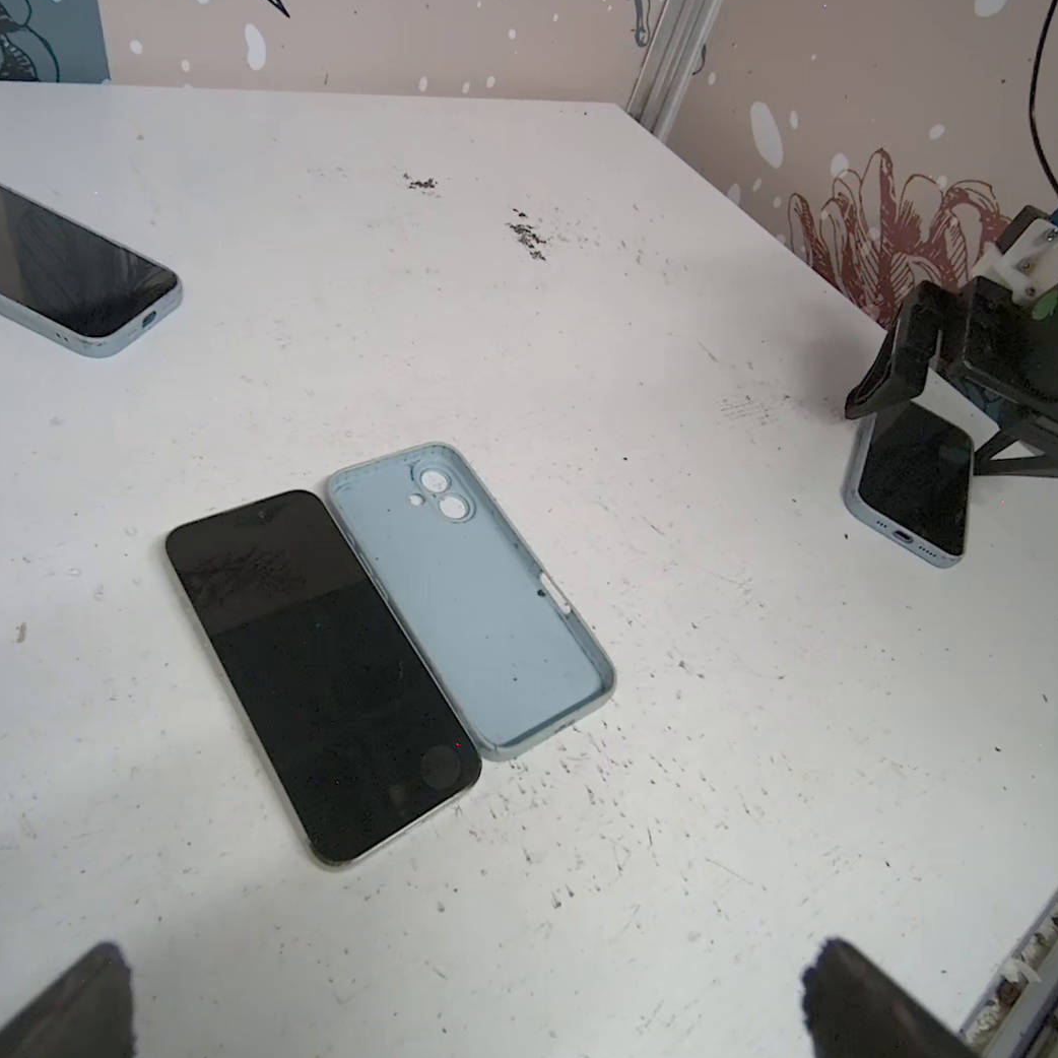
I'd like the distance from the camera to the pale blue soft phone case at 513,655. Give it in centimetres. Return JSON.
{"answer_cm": 30.0}
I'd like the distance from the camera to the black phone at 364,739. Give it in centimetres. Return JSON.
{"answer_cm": 25.6}
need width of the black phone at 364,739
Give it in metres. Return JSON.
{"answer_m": 0.068}
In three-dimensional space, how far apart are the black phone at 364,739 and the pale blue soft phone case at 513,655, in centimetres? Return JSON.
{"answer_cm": 7.7}
